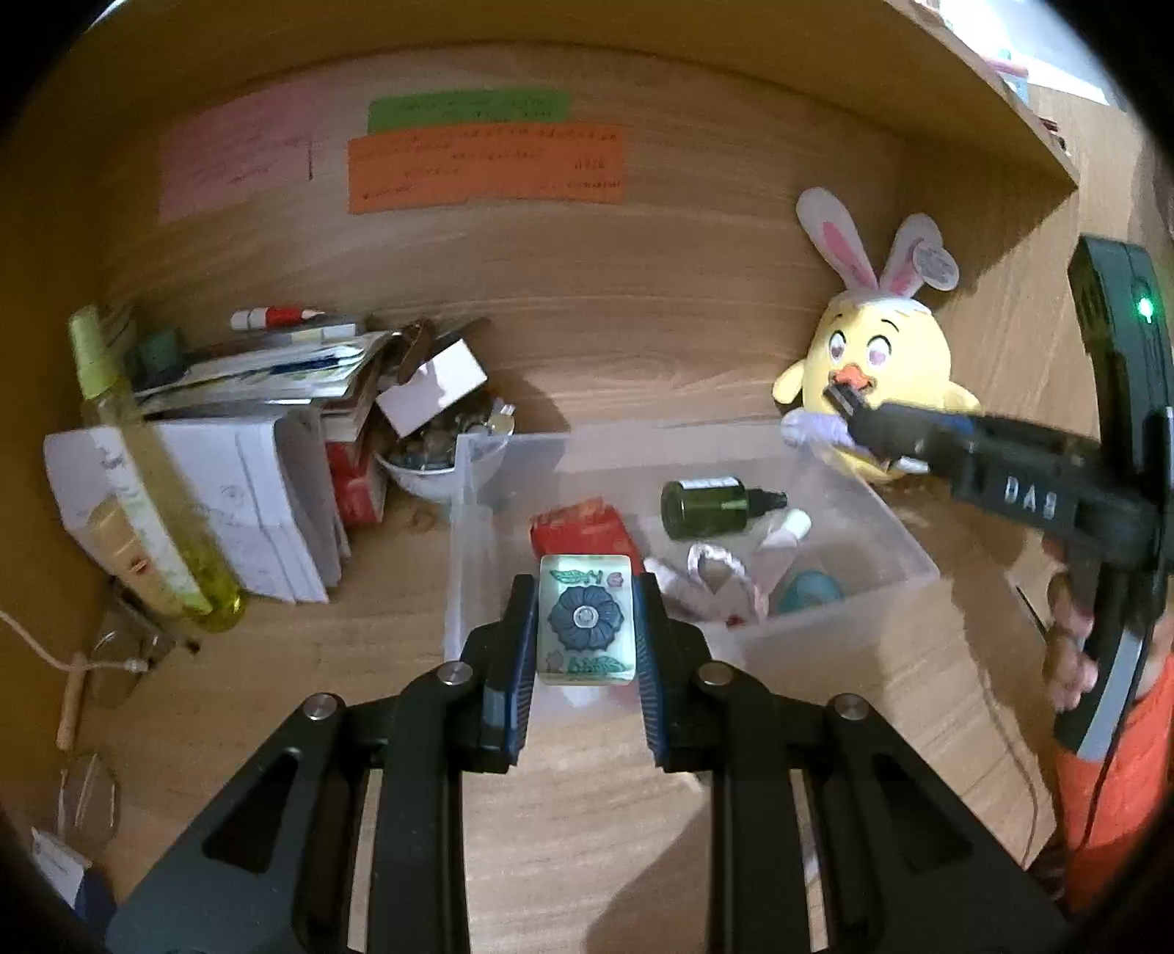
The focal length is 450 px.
> So how far away from us is the pale mahjong tile near [584, 620] in this picture?
The pale mahjong tile near [584, 620] has a depth from the camera of 11.2 centimetres.
> is the dark green bottle near [709, 507] thinner than 8 centimetres across
Return a boolean.
True
> What's the spatial distance between the red box near [580, 524] and the pale mahjong tile near [584, 620]?
The straight-line distance between the red box near [580, 524] and the pale mahjong tile near [584, 620] is 16.7 centimetres.
